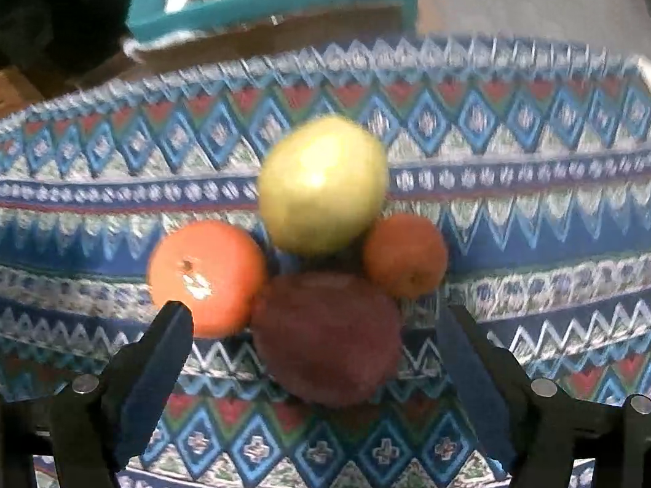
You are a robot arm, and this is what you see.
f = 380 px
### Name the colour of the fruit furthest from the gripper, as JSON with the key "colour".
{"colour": "yellow"}

### How wide do my fingers need to spread to hold the yellow-green apple located at (324, 185)? (Unit: m) Tell me briefly.
I'd estimate 0.074 metres.

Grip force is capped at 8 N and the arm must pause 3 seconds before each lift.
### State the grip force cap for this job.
8 N

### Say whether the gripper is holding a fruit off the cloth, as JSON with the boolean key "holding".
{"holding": false}

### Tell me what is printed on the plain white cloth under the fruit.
The cloth isn't plain white; it's mostly blue with geometric patterns.

